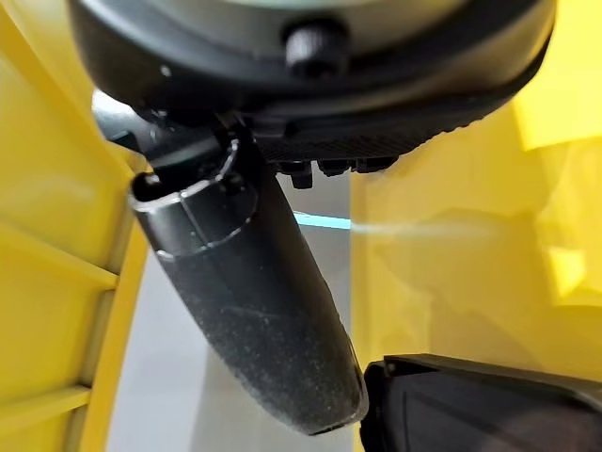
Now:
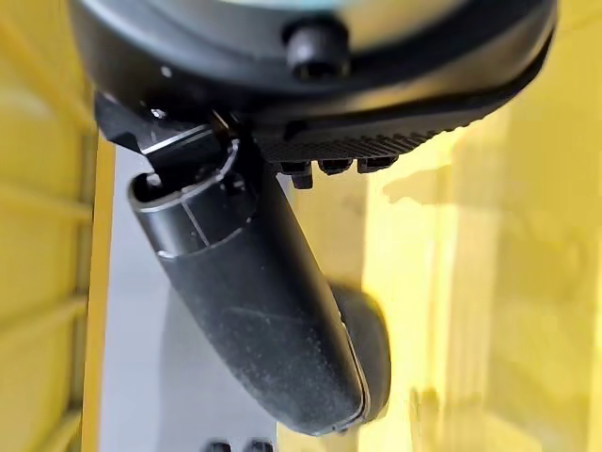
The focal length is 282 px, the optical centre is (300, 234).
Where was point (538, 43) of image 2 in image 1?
on the gripper
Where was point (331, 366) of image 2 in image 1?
on the gripper
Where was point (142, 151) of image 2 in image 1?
on the gripper
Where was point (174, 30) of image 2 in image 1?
on the gripper
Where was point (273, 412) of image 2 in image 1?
on the gripper
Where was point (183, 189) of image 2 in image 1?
on the gripper
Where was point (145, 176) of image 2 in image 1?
on the gripper
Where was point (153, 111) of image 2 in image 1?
on the gripper
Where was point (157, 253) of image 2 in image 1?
on the gripper
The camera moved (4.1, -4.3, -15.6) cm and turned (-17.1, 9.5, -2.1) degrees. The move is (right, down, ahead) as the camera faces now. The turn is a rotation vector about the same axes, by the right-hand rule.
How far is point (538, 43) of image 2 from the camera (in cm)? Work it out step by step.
Match in image 1: it moves with the camera, so can't triangulate
Depth ≈ 5.0 cm
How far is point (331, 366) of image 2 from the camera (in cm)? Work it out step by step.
Match in image 1: it moves with the camera, so can't triangulate
Depth ≈ 7.5 cm
